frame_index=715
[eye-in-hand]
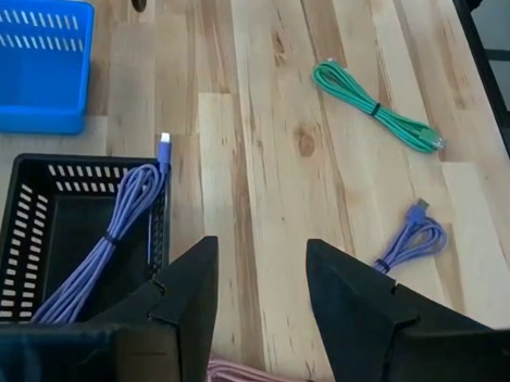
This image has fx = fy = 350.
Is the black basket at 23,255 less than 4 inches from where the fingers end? no
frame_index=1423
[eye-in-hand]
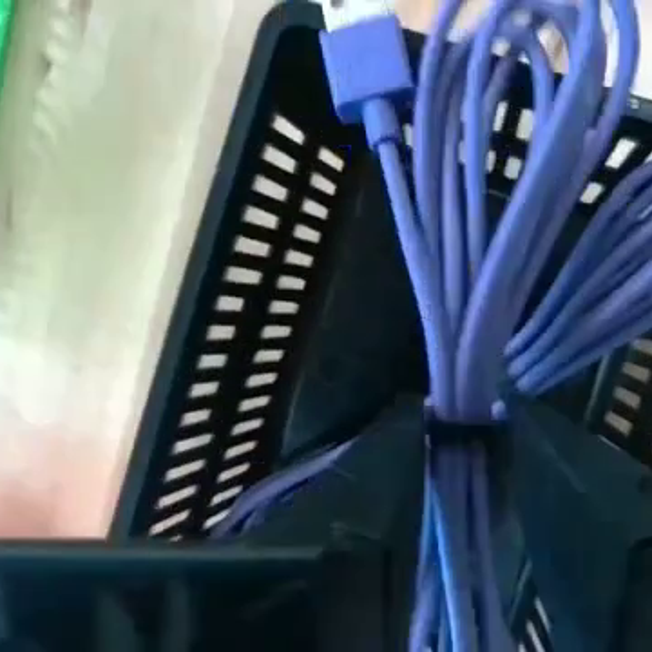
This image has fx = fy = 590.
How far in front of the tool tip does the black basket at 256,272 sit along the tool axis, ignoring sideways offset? around 1.6 inches
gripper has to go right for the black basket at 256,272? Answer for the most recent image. no
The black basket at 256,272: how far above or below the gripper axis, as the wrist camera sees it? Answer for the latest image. 0.8 inches up
